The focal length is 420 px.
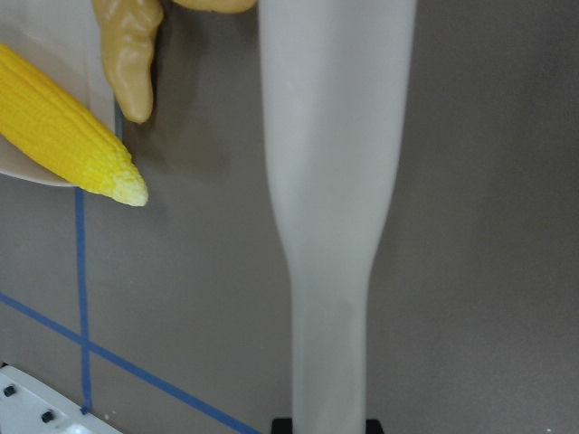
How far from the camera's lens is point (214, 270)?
11.15 inches

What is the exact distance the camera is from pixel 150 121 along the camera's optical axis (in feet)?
0.900

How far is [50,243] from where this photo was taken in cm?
36.3

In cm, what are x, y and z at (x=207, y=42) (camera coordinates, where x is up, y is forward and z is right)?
(9.9, 23.8, -4.7)

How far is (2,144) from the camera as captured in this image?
0.963 ft

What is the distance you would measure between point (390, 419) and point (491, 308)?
9.6 centimetres

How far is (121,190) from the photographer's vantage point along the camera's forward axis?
0.814 feet

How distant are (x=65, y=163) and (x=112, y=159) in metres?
0.029

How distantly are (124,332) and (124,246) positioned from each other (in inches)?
3.10

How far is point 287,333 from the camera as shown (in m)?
0.269

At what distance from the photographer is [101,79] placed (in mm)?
279

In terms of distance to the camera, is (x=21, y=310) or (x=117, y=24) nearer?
(x=117, y=24)

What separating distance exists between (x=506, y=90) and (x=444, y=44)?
3.4cm

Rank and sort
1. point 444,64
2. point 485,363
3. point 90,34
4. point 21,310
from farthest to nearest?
1. point 21,310
2. point 90,34
3. point 485,363
4. point 444,64

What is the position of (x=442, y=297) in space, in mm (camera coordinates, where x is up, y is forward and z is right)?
(-42, 216, 79)

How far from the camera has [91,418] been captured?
15.66 inches

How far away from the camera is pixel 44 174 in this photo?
0.285 meters

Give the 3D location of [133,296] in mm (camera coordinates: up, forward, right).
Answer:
(-63, 330, -124)

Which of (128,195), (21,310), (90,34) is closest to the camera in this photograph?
(128,195)

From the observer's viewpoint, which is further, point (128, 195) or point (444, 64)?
point (128, 195)

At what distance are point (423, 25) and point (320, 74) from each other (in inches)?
2.12

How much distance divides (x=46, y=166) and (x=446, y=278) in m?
0.246

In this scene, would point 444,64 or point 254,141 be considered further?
point 254,141
